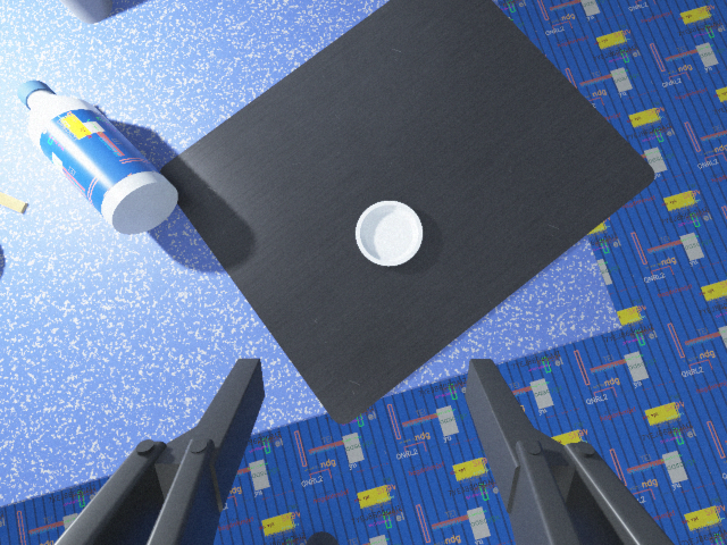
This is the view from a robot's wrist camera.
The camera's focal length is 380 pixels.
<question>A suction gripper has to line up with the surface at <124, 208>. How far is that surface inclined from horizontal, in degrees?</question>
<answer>approximately 89 deg</answer>
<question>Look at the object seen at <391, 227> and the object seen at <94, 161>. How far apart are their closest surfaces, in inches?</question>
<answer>approximately 7.3 inches</answer>
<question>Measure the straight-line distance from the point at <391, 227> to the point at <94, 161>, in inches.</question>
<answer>approximately 11.0 inches</answer>
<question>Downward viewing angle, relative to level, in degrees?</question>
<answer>approximately 82 deg</answer>
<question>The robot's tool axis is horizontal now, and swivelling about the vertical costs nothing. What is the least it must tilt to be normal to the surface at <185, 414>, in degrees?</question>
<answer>approximately 90 deg</answer>
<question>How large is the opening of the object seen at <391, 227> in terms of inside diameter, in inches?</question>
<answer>approximately 2.3 inches</answer>
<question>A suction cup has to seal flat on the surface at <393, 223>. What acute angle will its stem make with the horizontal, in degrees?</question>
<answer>approximately 90 deg</answer>
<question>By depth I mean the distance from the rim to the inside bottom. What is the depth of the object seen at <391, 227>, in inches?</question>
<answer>approximately 0.3 inches</answer>
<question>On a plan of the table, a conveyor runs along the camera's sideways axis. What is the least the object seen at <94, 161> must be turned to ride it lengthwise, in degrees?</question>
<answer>approximately 44 deg</answer>
